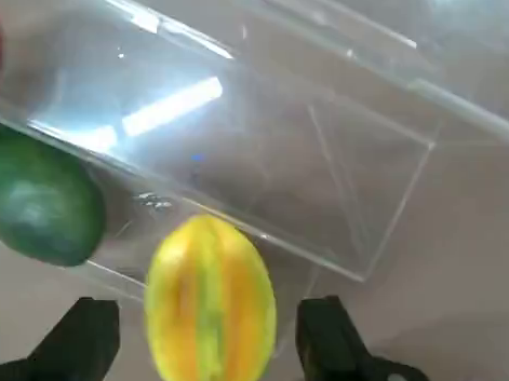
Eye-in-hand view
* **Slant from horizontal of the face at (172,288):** 23°
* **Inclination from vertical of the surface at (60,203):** 63°
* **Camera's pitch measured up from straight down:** 10°
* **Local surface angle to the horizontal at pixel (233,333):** 29°
